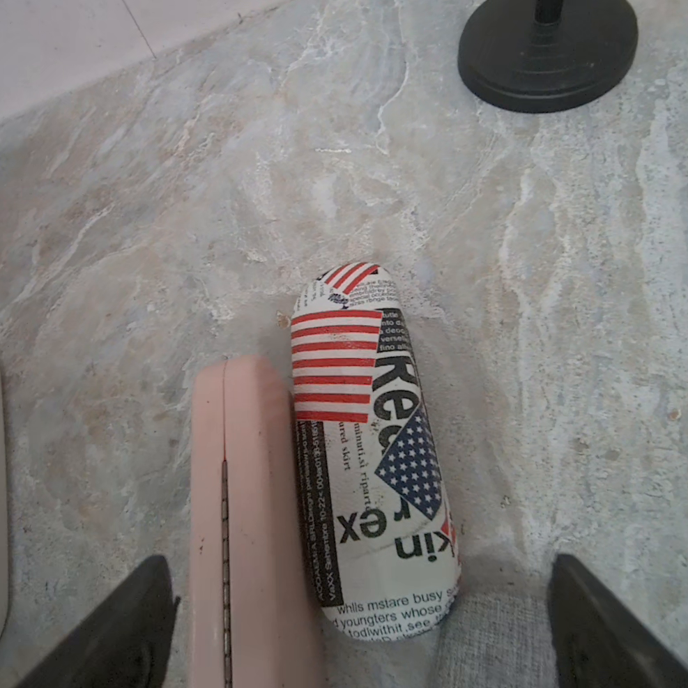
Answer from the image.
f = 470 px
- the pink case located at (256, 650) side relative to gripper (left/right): left
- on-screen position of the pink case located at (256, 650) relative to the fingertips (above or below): below
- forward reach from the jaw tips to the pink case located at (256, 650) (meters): 0.024
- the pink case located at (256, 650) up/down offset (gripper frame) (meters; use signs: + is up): -0.067
